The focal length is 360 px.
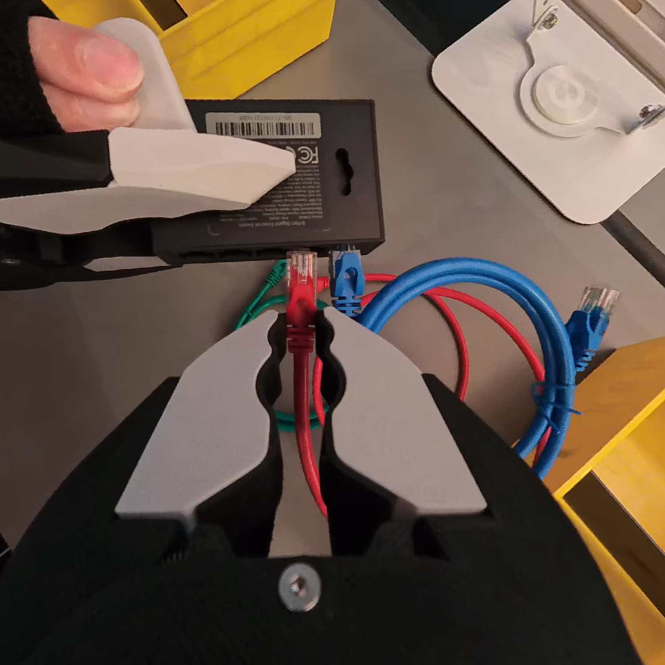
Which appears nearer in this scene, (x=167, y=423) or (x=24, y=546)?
(x=24, y=546)

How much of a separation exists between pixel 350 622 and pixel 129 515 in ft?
0.132

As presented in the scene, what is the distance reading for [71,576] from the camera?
52 millimetres

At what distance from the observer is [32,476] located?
282 mm

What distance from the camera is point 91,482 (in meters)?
0.065

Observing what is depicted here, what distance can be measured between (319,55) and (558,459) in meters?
0.414

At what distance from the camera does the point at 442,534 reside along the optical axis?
62 millimetres

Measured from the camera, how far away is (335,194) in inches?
5.25

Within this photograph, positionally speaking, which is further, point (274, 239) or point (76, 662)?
point (274, 239)

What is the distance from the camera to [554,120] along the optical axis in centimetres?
36.5

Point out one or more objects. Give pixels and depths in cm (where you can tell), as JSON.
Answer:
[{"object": "coiled blue cord", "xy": [528, 308]}, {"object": "red cord", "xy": [301, 407]}, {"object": "blue plug", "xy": [346, 275], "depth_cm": 14.1}, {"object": "black switch", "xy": [360, 163], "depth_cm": 13.5}, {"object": "clear-tipped red plug", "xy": [302, 271]}]

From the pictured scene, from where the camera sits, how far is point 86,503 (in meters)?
0.061

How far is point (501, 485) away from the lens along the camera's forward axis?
71 mm

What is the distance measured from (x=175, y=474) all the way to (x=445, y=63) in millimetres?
448

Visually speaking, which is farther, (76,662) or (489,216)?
(489,216)

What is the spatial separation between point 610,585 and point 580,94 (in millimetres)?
435

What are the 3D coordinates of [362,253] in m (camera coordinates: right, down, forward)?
(0.011, -0.032, 0.150)

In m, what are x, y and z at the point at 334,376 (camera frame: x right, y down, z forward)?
(0.000, 0.012, 0.100)
